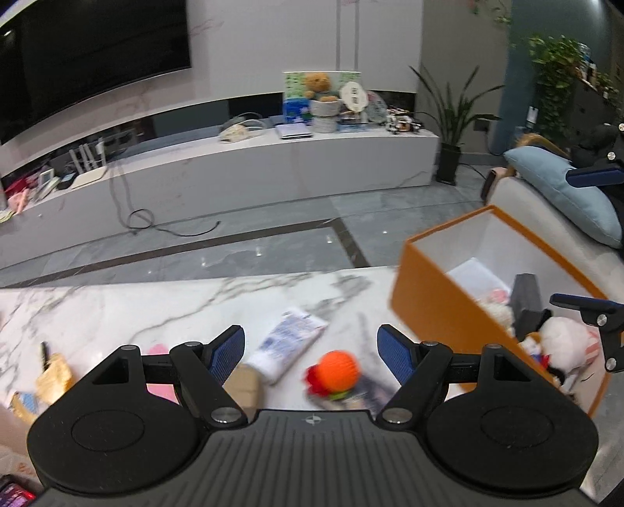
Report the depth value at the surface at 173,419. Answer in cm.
The camera is 5.4 cm from the surface at 173,419.
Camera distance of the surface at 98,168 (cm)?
About 110.4 cm.
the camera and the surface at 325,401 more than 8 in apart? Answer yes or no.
yes
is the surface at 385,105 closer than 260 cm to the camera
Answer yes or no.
yes
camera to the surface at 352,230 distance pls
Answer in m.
1.225 m or so.
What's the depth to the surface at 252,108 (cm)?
Roughly 130.1 cm from the viewpoint.
